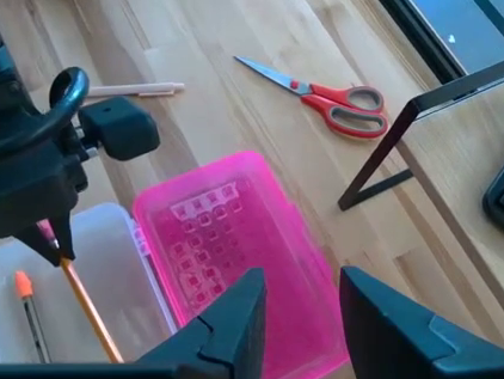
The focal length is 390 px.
Measuring how far the pencil @ column 105, row 340 is from the orange cap @ column 23, row 286, with the tape's end hooked on the pencil @ column 105, row 340, which way does the tape run across the photo: left or right?
Answer: left
If the orange cap @ column 23, row 286 were slid straight toward the pencil @ column 105, row 340, would it move right or left across the image?
Answer: right
